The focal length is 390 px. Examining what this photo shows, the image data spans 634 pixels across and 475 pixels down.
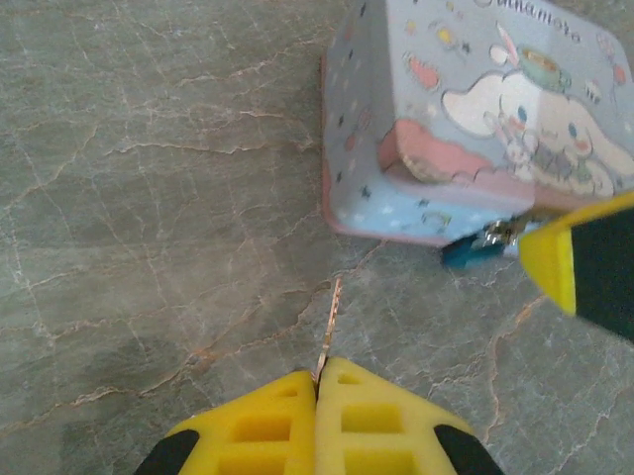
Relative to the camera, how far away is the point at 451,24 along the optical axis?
176 millimetres

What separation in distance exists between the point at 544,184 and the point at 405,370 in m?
0.112

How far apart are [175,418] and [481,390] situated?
0.535ft

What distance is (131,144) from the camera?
0.588ft

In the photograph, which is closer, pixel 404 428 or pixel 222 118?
pixel 404 428

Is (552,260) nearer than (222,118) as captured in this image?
Yes

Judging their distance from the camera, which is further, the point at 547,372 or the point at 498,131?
the point at 547,372

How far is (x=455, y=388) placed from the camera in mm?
211

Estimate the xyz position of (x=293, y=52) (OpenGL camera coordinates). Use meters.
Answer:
(-0.011, 0.111, -0.232)

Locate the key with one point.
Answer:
(332, 321)

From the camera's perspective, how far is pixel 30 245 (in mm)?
152

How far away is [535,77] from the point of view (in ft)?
0.627

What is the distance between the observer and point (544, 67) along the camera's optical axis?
19.6 centimetres

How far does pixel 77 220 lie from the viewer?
162 mm

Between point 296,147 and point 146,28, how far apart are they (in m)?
0.098

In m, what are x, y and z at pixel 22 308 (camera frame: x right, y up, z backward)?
(-0.110, -0.026, -0.146)

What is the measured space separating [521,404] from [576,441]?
1.83 inches

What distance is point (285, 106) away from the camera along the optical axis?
220 mm
